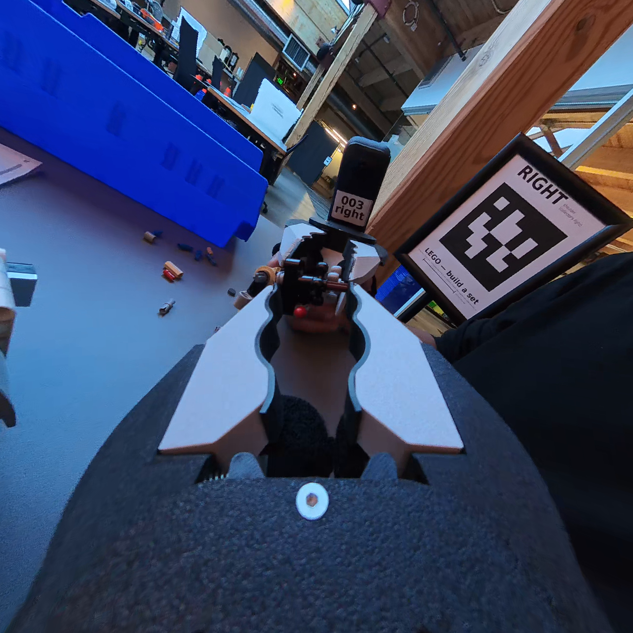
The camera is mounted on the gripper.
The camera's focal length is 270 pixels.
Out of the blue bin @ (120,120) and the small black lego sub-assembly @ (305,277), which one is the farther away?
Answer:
blue bin
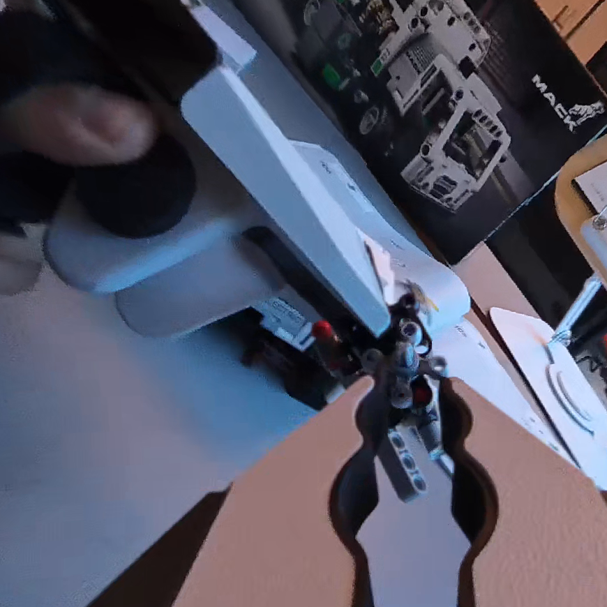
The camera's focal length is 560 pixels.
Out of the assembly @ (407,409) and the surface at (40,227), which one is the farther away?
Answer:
surface at (40,227)
